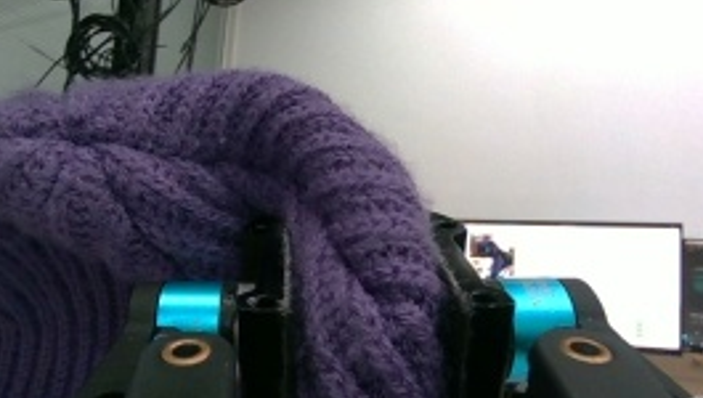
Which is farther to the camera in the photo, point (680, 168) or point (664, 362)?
point (680, 168)

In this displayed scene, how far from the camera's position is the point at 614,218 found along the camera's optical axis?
3000 mm

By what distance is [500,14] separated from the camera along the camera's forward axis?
329.0 centimetres

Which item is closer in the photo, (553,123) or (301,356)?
(301,356)

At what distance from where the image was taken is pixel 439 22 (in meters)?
3.398

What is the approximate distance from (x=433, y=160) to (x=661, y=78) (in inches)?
45.26

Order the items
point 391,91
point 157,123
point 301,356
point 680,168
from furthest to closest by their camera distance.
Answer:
point 391,91 > point 680,168 > point 157,123 > point 301,356

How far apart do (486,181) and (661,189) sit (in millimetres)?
813

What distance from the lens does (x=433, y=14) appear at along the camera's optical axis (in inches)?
134.45

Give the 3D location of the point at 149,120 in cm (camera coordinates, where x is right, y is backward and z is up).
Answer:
(-3.6, -10.1, 1.4)

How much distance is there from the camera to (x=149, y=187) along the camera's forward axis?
0.095m

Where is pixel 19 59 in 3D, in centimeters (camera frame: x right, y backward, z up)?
(-156.5, -260.6, 66.1)

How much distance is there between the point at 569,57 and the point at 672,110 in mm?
550

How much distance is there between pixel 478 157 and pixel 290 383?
3.259 m

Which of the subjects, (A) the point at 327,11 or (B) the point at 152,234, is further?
(A) the point at 327,11

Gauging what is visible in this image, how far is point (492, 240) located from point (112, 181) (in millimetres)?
1792

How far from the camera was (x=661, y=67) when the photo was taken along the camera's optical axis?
2999mm

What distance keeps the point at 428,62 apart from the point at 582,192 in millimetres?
1098

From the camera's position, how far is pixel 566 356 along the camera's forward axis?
7.1 cm

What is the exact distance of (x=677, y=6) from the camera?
300.8 centimetres

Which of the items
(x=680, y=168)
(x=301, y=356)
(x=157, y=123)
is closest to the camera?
(x=301, y=356)

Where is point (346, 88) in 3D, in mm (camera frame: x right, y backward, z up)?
(-43, -3571, 664)

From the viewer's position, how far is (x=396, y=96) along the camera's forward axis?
3.443m
